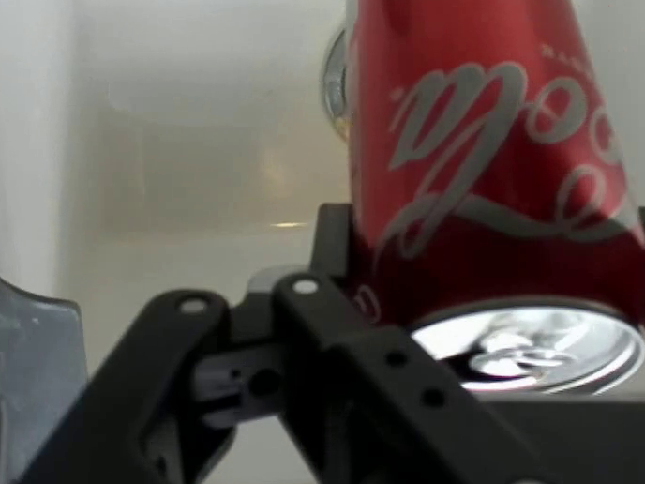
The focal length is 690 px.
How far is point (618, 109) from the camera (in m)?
0.405
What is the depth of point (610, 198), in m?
0.138
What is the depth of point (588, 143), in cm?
14.2
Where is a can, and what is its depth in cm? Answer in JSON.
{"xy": [501, 249], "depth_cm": 13.2}
